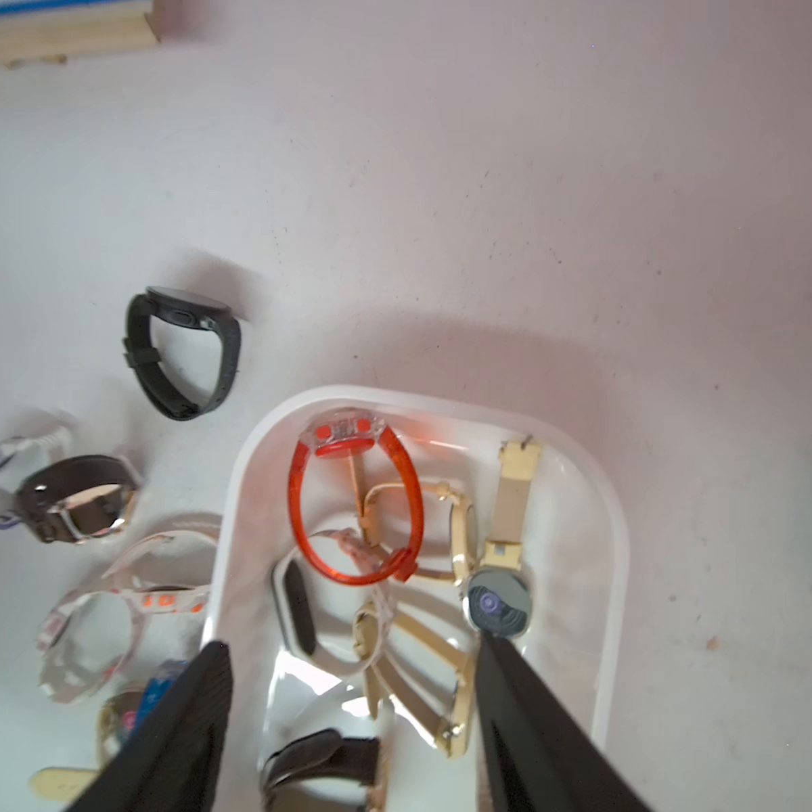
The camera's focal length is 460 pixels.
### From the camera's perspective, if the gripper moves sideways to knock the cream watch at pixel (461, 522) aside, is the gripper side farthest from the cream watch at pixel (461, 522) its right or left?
Left

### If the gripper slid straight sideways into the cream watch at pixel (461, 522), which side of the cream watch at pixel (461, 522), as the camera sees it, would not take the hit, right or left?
Right

